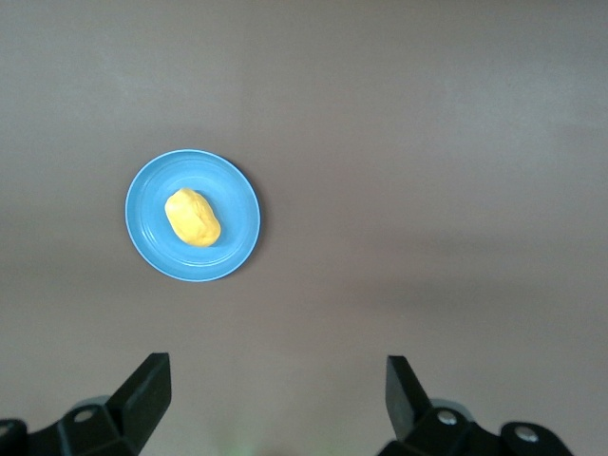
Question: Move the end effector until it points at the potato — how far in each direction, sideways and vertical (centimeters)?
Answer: 14.4 centimeters to the left, 3.5 centimeters up

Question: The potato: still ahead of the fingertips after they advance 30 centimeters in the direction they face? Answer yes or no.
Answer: yes

